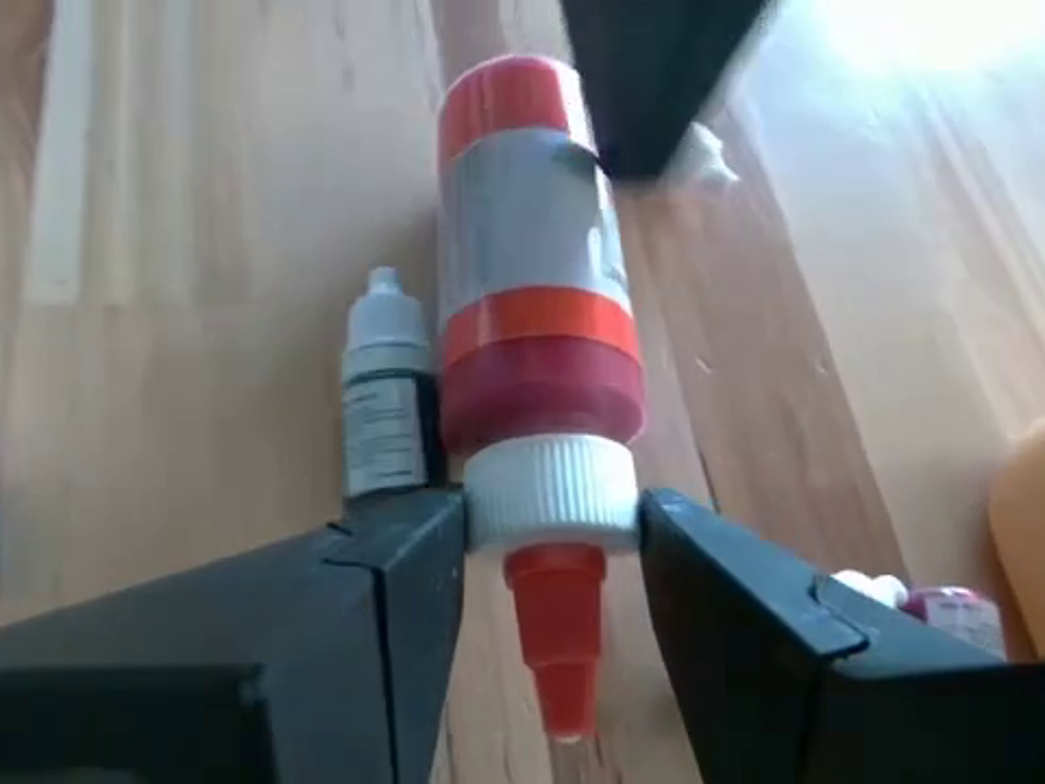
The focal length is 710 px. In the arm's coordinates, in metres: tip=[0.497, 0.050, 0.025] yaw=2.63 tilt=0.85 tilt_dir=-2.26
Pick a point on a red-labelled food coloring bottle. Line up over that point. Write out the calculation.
Red-labelled food coloring bottle: at (541, 351)
Spot straight below the gripper: (560, 514)
Error right in the image ≈ -0.007 m
Error up in the image ≈ 0.019 m
Image right, in the arm's axes = (cos(yaw), sin(yaw)) = (cos(2.63), sin(2.63)) = (-0.872, 0.490)
Image up, in the arm's axes = (-sin(yaw), cos(yaw)) = (-0.490, -0.872)
Move = error right × image right + error up × image up = -0.007 × (-0.872, 0.490) + 0.019 × (-0.490, -0.872) = (-0.003, -0.020) m
Goal = tip + move = (0.497, 0.050) + (-0.003, -0.020) = (0.494, 0.030) m
Length of the move = √((-0.003)² + (-0.020)²) = 0.02022 m
Lined up before the move (within 0.02 m)? 0.02022 ≥ 0.02, so no
